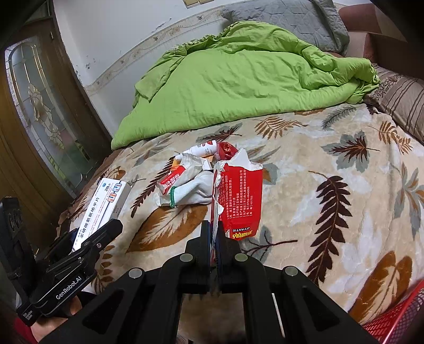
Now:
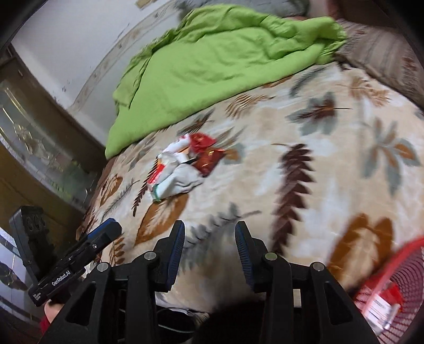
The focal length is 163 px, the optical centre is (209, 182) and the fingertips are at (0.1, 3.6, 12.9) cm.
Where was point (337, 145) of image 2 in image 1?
[370, 183]
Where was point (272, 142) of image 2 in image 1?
[308, 169]
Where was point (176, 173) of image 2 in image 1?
[200, 179]
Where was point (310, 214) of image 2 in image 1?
[347, 248]
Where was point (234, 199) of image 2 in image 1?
[266, 223]
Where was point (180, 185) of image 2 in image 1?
[201, 194]
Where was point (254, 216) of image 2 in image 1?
[289, 245]
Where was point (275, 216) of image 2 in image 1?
[311, 246]
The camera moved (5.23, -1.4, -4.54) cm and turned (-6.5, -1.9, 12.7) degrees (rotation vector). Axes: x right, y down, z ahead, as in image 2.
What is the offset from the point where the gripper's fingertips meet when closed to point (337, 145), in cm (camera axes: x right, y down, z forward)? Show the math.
Same point in image 1: (370, 183)
Lens distortion: too large to triangulate
Estimated depth: about 19.7 cm
Right of the camera: about 20.6 cm
Down from the camera: about -6.0 cm
From the fingertips = (right, down, depth) - fingertips = (20.6, -6.0, 19.7) - (0.1, 3.6, 12.9) = (20.5, -9.6, 6.8) cm
Between the fingers? no
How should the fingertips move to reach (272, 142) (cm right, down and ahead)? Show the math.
Same point in image 1: (308, 169)
Lens distortion: too large to triangulate
Estimated depth: about 28.1 cm
Right of the camera: about 11.8 cm
Down from the camera: about -7.6 cm
From the fingertips = (right, down, depth) - fingertips = (11.8, -7.6, 28.1) - (0.1, 3.6, 12.9) = (11.7, -11.2, 15.2) cm
Between the fingers? no
